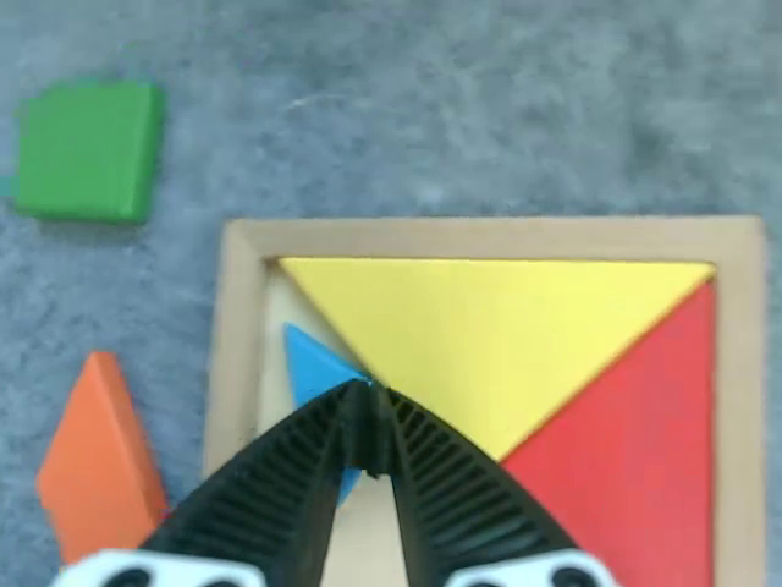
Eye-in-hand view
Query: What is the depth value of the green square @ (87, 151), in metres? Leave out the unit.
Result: 0.139
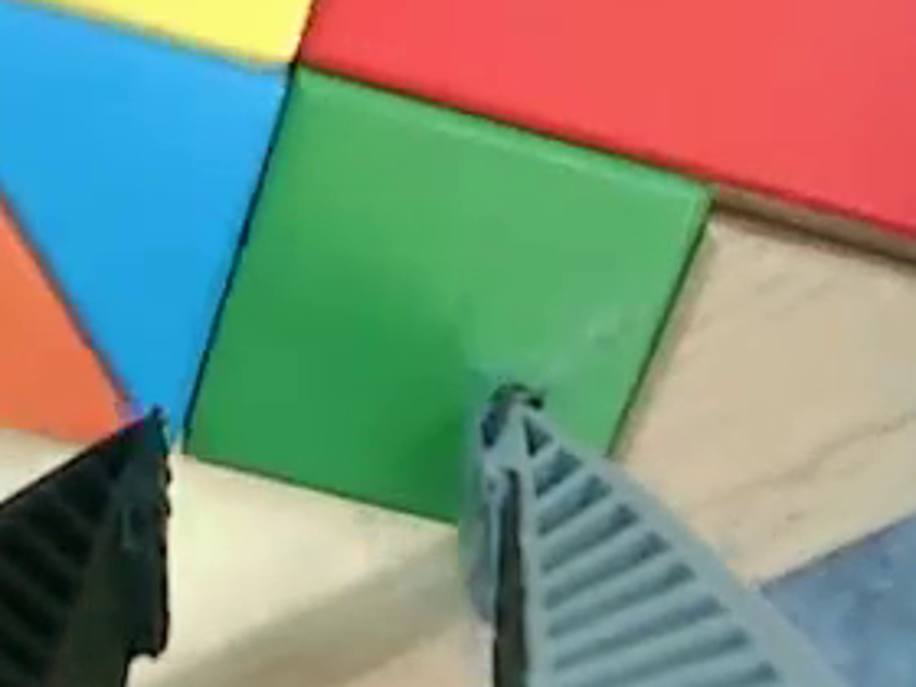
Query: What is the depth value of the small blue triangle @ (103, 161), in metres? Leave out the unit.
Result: 0.119
